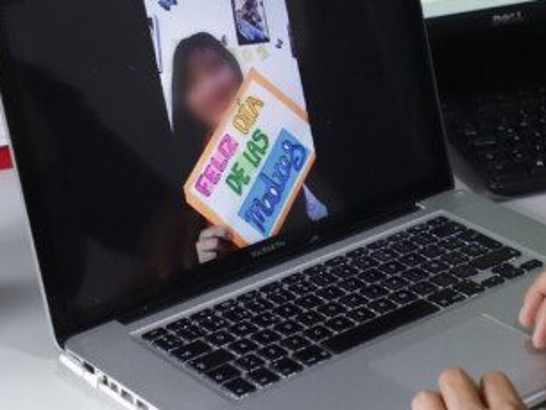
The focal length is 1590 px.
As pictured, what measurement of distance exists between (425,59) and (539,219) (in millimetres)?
151

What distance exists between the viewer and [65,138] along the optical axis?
105cm

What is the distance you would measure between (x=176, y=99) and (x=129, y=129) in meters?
0.04

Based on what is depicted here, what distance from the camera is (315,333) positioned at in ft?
3.41

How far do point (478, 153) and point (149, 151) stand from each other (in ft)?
1.04

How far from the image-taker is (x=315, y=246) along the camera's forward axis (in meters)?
1.15

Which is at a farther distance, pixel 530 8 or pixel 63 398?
pixel 530 8

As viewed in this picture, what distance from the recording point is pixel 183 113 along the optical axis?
3.59 ft

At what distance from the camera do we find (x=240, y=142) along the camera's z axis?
1122 millimetres

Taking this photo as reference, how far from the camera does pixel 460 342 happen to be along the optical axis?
104 cm

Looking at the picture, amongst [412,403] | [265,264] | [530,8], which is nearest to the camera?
[412,403]

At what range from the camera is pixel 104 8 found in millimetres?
1062

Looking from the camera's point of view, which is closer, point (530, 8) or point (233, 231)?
point (233, 231)

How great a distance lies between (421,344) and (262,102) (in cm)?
22

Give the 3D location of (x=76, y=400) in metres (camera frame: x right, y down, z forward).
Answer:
(-0.12, 0.12, 1.01)

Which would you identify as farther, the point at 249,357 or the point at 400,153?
the point at 400,153

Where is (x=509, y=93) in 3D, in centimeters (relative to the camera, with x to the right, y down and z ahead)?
(20, -10, 137)

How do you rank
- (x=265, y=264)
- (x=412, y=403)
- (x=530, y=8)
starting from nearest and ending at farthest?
1. (x=412, y=403)
2. (x=265, y=264)
3. (x=530, y=8)

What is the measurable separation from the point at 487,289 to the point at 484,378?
5.6 inches

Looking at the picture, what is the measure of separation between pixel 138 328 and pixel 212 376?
8 centimetres

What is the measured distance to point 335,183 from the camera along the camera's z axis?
46.1 inches

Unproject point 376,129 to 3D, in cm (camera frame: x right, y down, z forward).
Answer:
(8, -6, 120)

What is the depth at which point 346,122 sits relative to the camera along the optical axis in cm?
118
